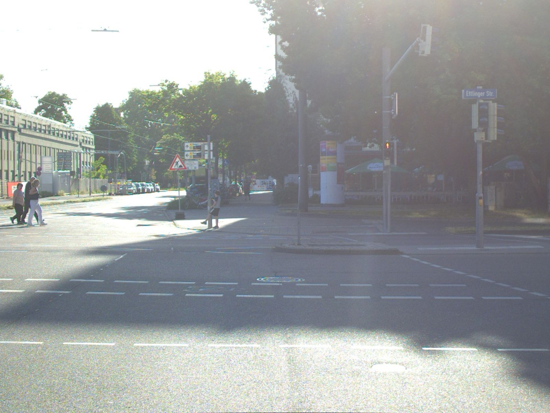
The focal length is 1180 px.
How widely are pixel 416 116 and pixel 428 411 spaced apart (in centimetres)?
3876

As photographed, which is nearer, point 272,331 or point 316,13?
point 272,331

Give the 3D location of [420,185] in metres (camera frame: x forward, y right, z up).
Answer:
(77.32, 9.54, 1.35)

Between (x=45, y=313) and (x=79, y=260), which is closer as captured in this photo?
(x=45, y=313)

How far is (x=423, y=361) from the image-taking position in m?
10.8

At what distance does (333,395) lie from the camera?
350 inches

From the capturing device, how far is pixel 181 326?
1307cm

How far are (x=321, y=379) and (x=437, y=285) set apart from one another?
29.5ft

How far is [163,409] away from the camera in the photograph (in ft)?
27.1

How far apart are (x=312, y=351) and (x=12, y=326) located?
3.53 meters

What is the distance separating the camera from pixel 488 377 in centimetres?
999

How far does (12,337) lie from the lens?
11.9 m

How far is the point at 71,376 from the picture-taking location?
380 inches

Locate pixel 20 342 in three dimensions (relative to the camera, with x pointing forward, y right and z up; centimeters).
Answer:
(1153, -248, -132)

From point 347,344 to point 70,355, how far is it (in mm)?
2815

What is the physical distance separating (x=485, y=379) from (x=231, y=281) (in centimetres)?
923

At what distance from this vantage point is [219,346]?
37.6 ft

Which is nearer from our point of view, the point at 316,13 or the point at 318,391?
the point at 318,391

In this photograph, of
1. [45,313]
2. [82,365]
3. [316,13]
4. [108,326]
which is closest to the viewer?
[82,365]

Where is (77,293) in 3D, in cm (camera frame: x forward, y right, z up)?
(1636, -274, -120)

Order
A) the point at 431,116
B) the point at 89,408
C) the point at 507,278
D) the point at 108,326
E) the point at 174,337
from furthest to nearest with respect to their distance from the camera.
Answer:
the point at 431,116
the point at 507,278
the point at 108,326
the point at 174,337
the point at 89,408

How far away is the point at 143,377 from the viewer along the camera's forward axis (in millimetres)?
9540

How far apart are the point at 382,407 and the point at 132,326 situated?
5.16 meters
